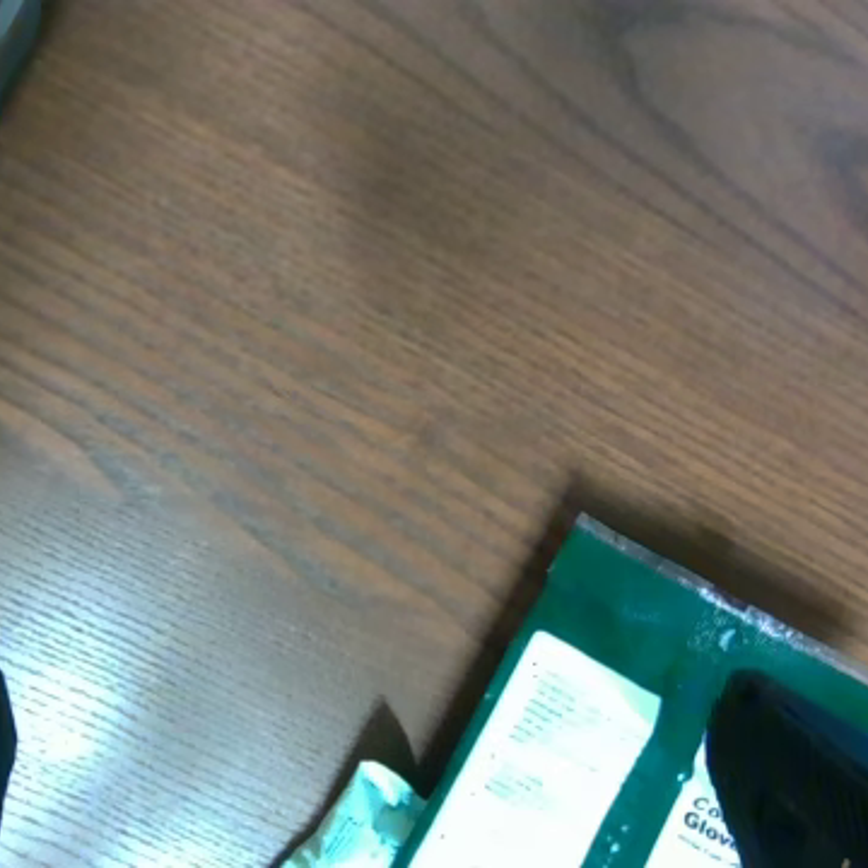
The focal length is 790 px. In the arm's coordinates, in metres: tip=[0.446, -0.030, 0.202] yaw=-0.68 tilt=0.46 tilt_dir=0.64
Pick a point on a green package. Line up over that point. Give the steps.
Green package: at (616, 722)
Where the gripper would land: (287, 515)
Offset right in the picture ≈ 0.116 m
Offset up in the picture ≈ -0.070 m
Picture right, in the arm's axes = (cos(yaw), sin(yaw)) = (cos(-0.68), sin(-0.68)) = (0.778, -0.629)
Picture up, in the arm's axes = (-sin(yaw), cos(yaw)) = (0.629, 0.778)
Move = offset right × picture right + offset up × picture up = 0.116 × (0.778, -0.629) + (-0.070) × (0.629, 0.778) = (0.046, -0.127) m
New position = tip + move = (0.446, -0.030) + (0.046, -0.127) = (0.492, -0.157) m
Distance to move = √(0.046² + (-0.127)²) = 0.135 m
Lined up to begin with (within 0.02 m)? 0.135 ≥ 0.02, so no
